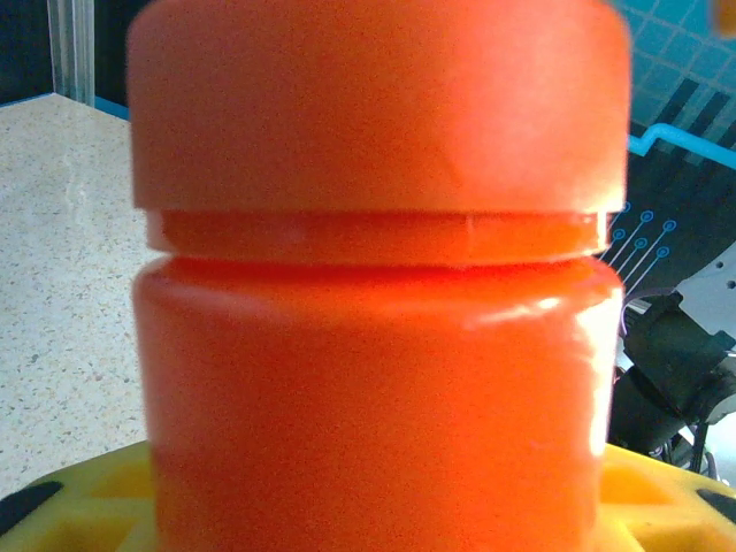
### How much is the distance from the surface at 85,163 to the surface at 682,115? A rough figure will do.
726 millimetres.

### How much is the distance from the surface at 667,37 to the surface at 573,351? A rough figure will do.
646 millimetres.

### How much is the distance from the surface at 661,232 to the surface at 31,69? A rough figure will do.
899 millimetres.

